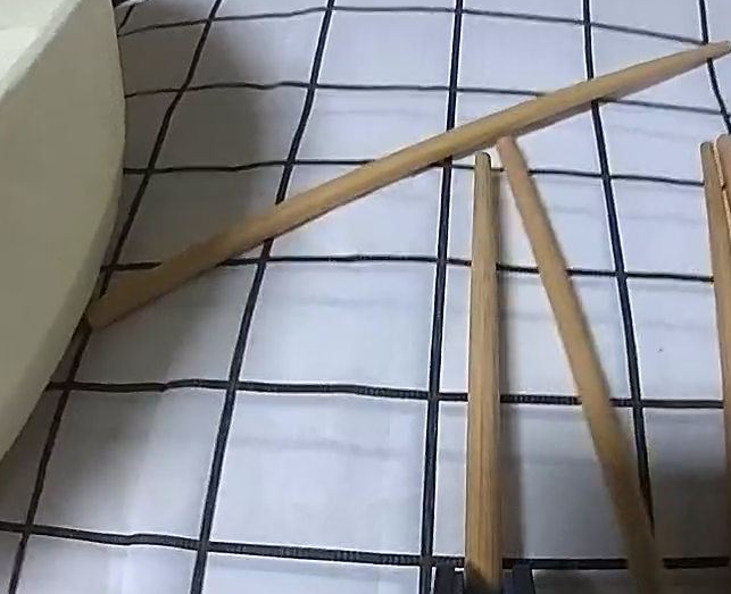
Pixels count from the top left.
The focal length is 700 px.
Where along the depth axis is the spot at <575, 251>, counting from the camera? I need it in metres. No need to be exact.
0.18

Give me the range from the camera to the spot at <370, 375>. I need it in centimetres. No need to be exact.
16

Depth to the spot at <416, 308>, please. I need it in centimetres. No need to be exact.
17

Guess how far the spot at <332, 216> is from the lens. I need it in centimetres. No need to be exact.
19

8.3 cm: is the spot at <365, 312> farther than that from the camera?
yes

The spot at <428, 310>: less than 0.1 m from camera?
no

